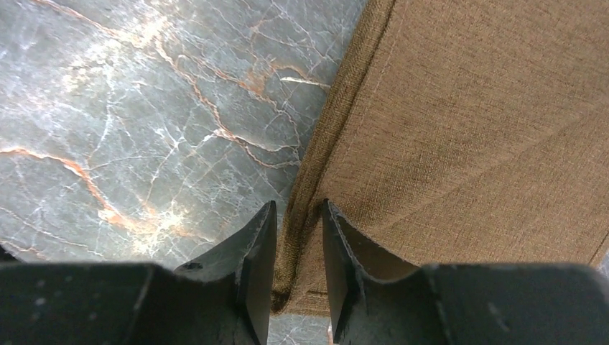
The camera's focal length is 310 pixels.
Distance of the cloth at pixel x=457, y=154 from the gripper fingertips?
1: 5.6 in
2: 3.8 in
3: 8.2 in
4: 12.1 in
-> 2
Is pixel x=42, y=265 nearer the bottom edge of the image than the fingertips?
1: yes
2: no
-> 1
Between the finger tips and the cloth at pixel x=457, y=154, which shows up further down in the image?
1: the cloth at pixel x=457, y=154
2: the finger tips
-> 2
